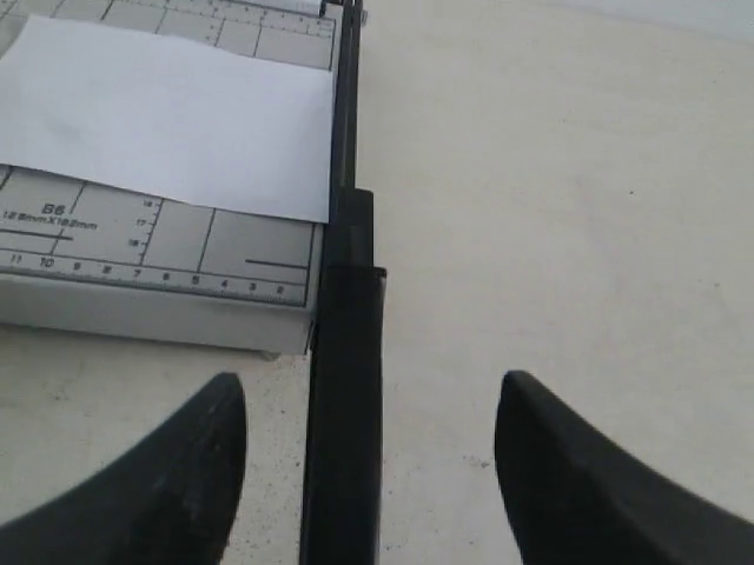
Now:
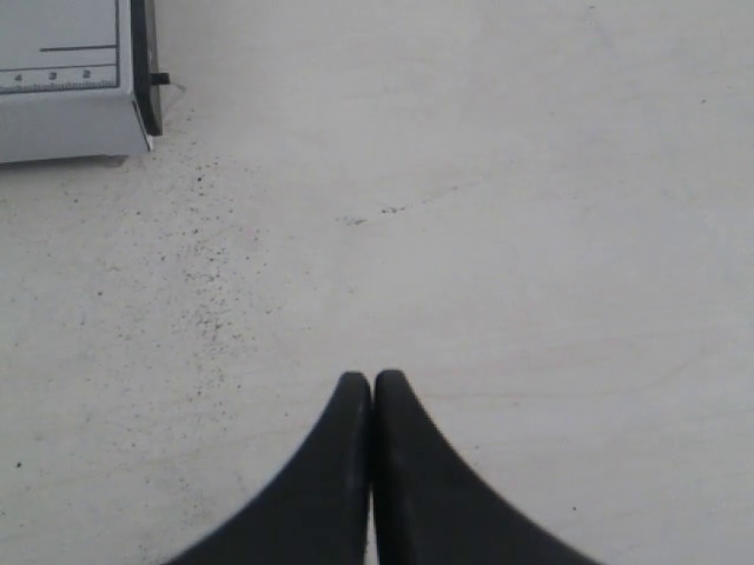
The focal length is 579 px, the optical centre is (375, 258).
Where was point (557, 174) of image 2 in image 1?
[685, 453]
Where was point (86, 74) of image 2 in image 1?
[280, 290]
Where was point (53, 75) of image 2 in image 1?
[253, 286]
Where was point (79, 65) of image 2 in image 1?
[276, 280]
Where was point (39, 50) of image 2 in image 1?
[245, 260]
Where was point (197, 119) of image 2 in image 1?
hidden
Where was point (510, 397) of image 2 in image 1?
out of view
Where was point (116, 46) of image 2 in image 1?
[307, 268]
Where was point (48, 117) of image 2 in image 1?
[238, 319]
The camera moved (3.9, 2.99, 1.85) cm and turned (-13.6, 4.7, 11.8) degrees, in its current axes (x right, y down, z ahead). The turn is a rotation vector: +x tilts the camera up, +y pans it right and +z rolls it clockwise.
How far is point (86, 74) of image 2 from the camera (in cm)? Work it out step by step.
Same point in image 1: (280, 290)
Lens distortion: small
Without the rotation = (280, 290) rotated by (13.6, -4.7, -11.8) degrees = (224, 176)
Shift in x = 224 - 86 = 138 px
Pixels from centre = 224 - 375 = -151 px
Depth = (focal length * move right - pixels from centre * move ahead) / shift = (579 * 3.9 - (-151) * 1.85) / 138 = (2258.1 - (-279.35)) / 138 = 2537.45 / 138 = 18.4 cm
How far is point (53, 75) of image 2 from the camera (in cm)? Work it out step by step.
Same point in image 1: (253, 286)
Lens distortion: small
Without the rotation = (253, 286) rotated by (13.6, -4.7, -11.8) degrees = (195, 178)
Shift in x = 195 - 53 = 142 px
Pixels from centre = 195 - 375 = -180 px
Depth = (focal length * move right - pixels from centre * move ahead) / shift = (579 * 3.9 - (-180) * 1.85) / 142 = (2258.1 - (-333)) / 142 = 2591.1 / 142 = 18.2 cm
